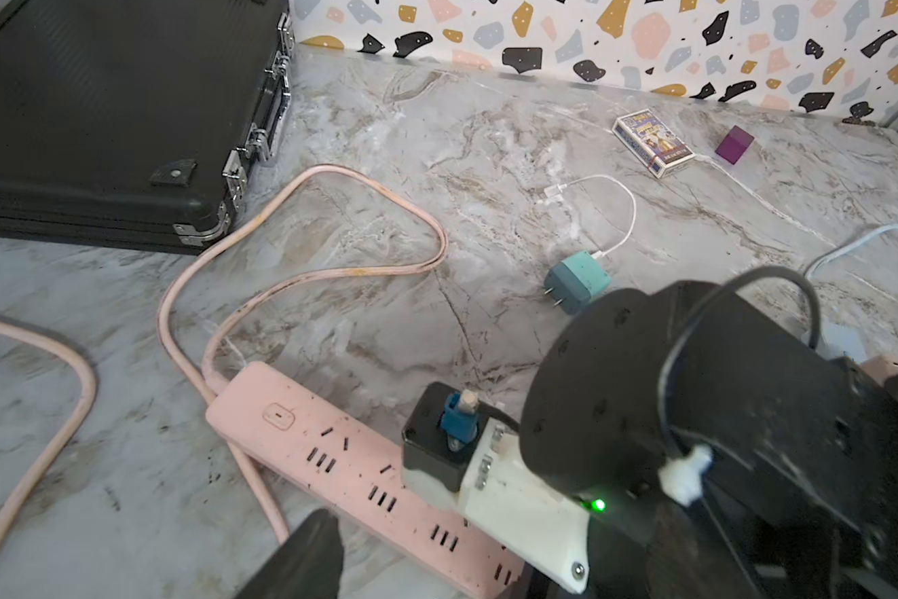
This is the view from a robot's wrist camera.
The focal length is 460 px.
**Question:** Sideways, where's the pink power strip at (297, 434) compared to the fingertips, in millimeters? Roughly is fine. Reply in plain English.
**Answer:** 115 millimetres to the left.

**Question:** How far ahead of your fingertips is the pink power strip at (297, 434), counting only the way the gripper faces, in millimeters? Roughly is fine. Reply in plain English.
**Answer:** Approximately 134 millimetres.

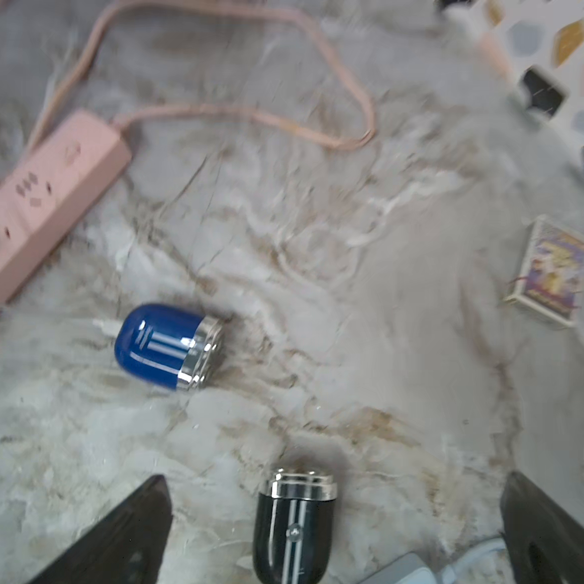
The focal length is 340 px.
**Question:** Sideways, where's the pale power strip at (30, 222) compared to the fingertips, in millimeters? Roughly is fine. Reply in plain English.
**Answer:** 231 millimetres to the left.

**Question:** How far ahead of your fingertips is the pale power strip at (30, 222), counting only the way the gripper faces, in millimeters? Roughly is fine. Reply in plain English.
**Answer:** Approximately 185 millimetres.

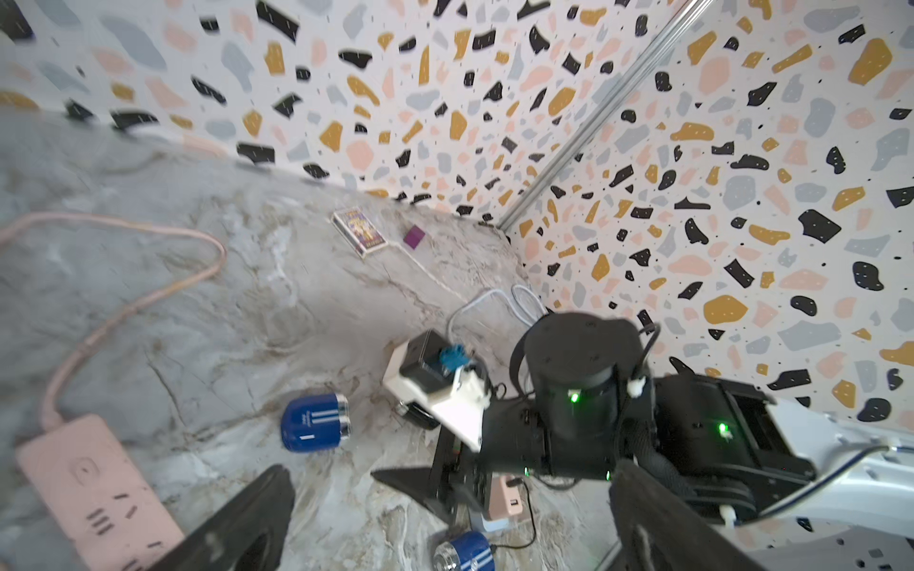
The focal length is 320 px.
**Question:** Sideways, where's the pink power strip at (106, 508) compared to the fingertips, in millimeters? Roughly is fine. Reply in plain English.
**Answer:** 247 millimetres to the left.

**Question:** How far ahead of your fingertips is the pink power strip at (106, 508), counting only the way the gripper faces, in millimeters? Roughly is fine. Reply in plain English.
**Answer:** Approximately 78 millimetres.

